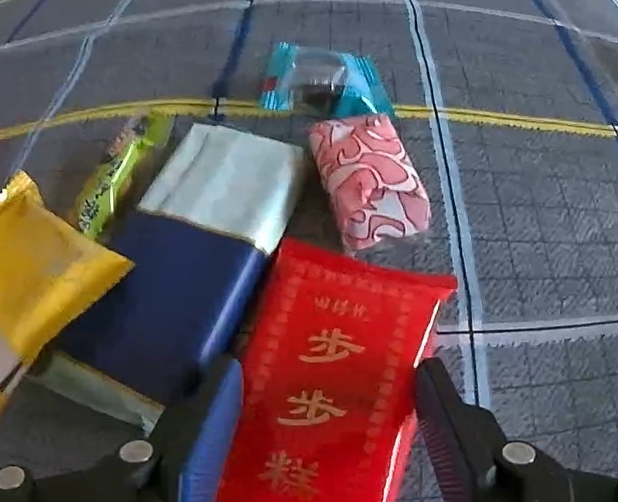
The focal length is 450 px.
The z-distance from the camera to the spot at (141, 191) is 165 mm.
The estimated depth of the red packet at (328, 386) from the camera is 110 mm.
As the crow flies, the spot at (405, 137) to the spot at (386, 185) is 55 mm.
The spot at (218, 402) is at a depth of 94 mm.
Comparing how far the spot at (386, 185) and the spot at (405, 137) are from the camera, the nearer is the spot at (386, 185).
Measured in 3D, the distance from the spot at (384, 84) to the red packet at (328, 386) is 156 mm.
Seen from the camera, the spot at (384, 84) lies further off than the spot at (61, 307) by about 83 mm.
